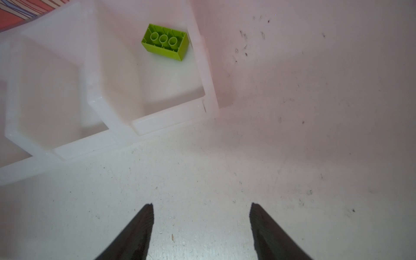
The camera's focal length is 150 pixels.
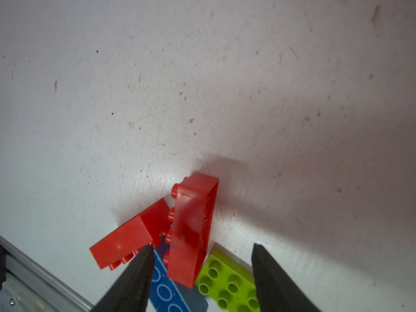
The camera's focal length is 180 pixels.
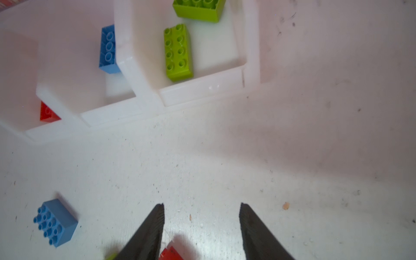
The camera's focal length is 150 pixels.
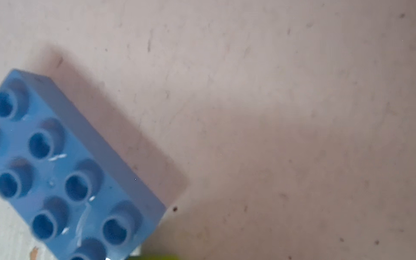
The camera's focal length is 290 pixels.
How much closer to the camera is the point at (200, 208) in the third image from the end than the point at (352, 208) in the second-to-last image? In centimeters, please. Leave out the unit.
3.5
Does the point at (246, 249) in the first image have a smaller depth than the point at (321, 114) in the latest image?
nope
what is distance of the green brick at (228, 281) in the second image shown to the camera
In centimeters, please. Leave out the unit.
12.5
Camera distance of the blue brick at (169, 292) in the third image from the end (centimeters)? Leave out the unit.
13.2
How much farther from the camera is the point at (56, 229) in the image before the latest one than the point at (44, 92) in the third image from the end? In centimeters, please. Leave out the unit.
5.0
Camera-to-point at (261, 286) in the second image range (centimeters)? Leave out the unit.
8.4
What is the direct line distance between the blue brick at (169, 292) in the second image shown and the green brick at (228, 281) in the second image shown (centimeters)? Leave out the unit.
4.7
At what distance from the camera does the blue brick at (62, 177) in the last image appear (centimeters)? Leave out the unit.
8.2
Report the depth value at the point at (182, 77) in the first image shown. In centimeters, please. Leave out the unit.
21.9
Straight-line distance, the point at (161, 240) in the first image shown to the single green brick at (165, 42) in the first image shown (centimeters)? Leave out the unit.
25.4
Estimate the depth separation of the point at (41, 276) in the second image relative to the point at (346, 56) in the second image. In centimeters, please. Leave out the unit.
12.0
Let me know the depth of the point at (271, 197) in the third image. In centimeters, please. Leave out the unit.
15.9
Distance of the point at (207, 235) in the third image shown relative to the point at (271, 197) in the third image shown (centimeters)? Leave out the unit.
8.6
